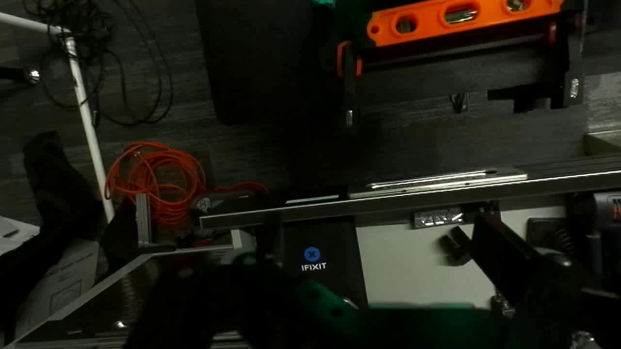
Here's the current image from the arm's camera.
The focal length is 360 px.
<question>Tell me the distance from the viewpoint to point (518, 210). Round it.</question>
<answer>about 0.5 meters</answer>
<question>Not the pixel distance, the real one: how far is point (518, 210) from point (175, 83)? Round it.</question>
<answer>about 1.2 meters</answer>
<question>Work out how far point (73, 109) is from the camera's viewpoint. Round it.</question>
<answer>about 1.4 meters</answer>
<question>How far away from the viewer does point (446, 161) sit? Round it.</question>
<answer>about 1.2 meters</answer>
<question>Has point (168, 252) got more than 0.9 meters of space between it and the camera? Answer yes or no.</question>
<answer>yes</answer>
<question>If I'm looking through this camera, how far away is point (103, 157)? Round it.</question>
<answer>about 1.5 meters</answer>
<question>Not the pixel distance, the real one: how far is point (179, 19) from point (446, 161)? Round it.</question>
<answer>about 1.1 meters</answer>
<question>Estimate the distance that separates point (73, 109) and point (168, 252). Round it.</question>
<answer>about 0.7 meters</answer>
